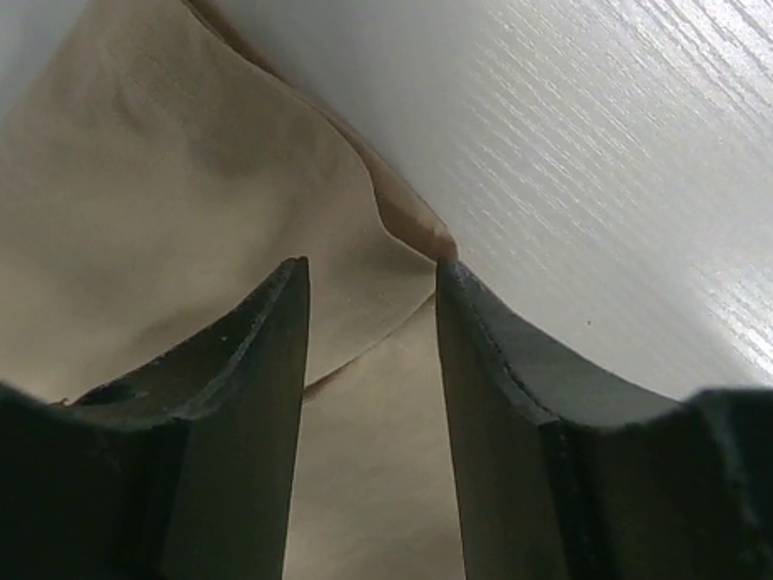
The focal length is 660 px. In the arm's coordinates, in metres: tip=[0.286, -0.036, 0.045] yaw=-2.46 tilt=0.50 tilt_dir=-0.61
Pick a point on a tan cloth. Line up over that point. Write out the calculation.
Tan cloth: at (159, 169)
Going straight down, the gripper lands at: (387, 225)
Error right in the image: about -0.058 m
Error up in the image: about 0.015 m
Image right, in the arm's axes = (cos(yaw), sin(yaw)) = (cos(-2.46), sin(-2.46)) = (-0.777, -0.630)
Image up, in the arm's axes = (-sin(yaw), cos(yaw)) = (0.630, -0.777)
Move = error right * image right + error up * image up = -0.058 * (-0.777, -0.630) + 0.015 * (0.630, -0.777) = (0.055, 0.025) m
New position = tip + move = (0.286, -0.036) + (0.055, 0.025) = (0.341, -0.011) m
Length of the move = sqrt(0.055^2 + 0.025^2) = 0.060 m
Lined up already (within 0.02 m)? 0.060 >= 0.02, so no
